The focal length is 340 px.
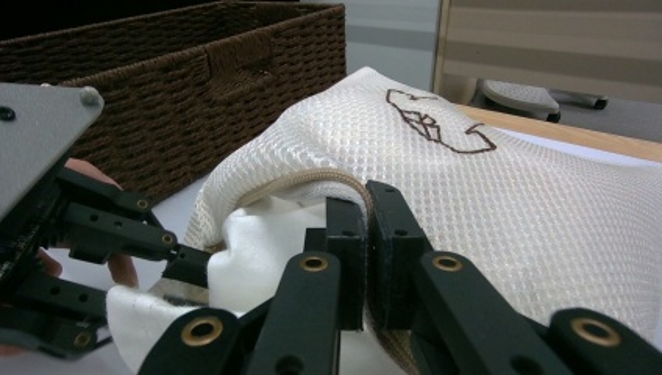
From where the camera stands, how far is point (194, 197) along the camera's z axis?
31.6 centimetres

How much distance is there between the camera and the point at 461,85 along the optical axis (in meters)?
1.575

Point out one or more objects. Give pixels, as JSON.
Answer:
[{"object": "cloth", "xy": [258, 241]}]

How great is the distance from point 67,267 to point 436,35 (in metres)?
1.396

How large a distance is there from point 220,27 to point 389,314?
61.4 cm

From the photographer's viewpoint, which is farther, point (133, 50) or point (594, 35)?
point (594, 35)

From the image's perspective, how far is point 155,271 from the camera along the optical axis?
0.241m

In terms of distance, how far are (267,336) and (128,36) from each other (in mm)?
554

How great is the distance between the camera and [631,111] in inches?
59.79

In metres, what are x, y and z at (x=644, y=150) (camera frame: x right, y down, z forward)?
(0.324, -0.038, 0.348)

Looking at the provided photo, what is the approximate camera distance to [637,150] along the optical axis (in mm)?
348

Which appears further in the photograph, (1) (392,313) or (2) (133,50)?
(2) (133,50)

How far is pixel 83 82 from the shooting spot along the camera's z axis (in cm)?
23.8

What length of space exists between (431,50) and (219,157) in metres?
1.250

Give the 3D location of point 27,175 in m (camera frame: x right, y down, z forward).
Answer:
(-0.089, -0.003, 0.099)

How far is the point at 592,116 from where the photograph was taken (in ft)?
4.972

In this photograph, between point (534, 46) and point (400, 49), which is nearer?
point (534, 46)

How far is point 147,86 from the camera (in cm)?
27.4
